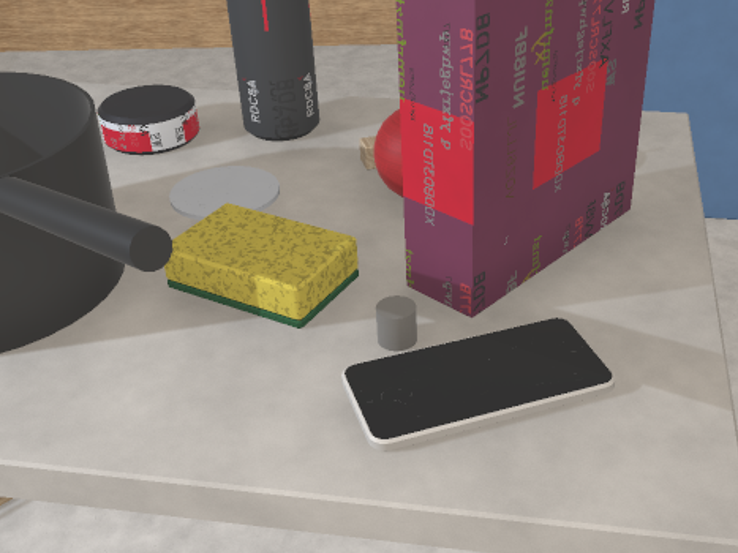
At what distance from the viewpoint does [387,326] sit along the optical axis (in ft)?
1.888

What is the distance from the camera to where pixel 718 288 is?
2175 millimetres

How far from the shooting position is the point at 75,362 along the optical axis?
1.948 feet

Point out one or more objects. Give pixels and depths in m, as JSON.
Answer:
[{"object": "phone", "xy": [473, 383], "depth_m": 0.541}, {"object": "jar", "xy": [272, 45], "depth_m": 0.802}, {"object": "sponge", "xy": [263, 264], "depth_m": 0.618}]

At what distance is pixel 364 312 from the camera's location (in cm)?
62.2

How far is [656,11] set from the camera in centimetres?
219.7

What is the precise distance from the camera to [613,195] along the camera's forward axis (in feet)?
2.263

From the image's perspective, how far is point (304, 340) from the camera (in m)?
0.600

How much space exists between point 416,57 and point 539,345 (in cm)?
18.8

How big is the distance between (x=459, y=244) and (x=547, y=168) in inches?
3.23

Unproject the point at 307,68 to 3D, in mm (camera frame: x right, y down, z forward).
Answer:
(-53, -182, 830)

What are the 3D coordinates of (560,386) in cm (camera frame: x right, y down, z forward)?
(11.1, 6.4, 53.4)

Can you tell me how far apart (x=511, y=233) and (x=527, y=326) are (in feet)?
0.209

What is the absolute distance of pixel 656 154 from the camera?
0.799 meters
